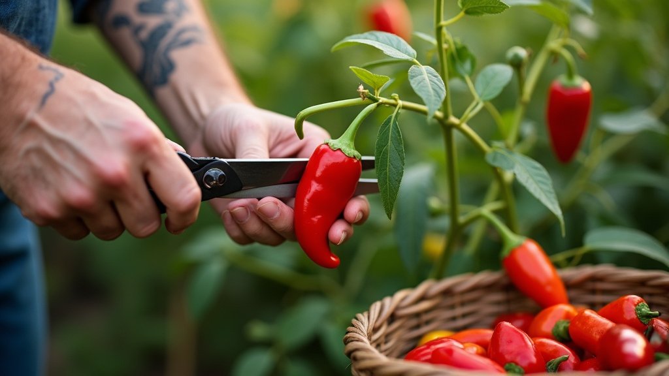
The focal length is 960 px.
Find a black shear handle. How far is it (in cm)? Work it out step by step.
Pixel: (208, 178)
Endpoints: (149, 188), (236, 173)
Apparent size = √((236 - 149)² + (188 - 173)²) = 88 px
Real size ≈ 5.5 cm
Depth = focal length · real size / apparent size = 960 · 5.5 / 88 = 60.0 cm
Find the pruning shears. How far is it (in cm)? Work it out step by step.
Pixel: (256, 178)
Endpoints: (151, 192), (377, 180)
Apparent size = √((377 - 151)² + (192 - 180)²) = 226 px
Real size ≈ 14.3 cm
Depth = focal length · real size / apparent size = 960 · 14.3 / 226 = 60.7 cm
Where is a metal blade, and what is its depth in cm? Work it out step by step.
Pixel: (291, 189)
Endpoints: (221, 197), (377, 185)
Apparent size = √((377 - 221)² + (197 - 185)²) = 156 px
Real size ≈ 10.2 cm
Depth = focal length · real size / apparent size = 960 · 10.2 / 156 = 62.8 cm
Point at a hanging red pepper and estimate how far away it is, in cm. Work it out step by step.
Pixel: (327, 191)
Endpoints: (307, 254), (367, 106)
Apparent size = √((367 - 307)² + (254 - 106)²) = 160 px
Real size ≈ 10.0 cm
Depth = focal length · real size / apparent size = 960 · 10.0 / 160 = 60.0 cm
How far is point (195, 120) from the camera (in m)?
0.737
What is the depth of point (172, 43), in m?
0.773
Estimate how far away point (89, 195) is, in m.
0.532
